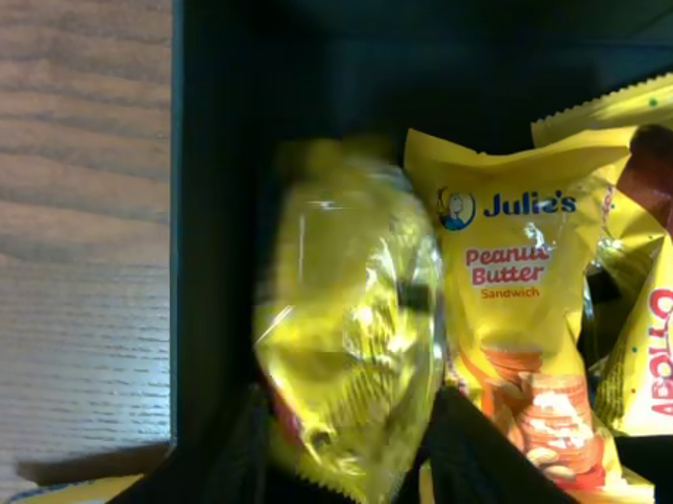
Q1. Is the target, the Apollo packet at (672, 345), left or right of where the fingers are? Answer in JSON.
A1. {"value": "right"}

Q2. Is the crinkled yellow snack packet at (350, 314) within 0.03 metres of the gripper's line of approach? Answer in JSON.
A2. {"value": true}

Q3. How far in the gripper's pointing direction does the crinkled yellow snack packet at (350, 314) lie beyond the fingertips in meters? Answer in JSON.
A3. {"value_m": 0.014}

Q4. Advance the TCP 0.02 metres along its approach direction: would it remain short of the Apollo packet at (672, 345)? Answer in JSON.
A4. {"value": true}

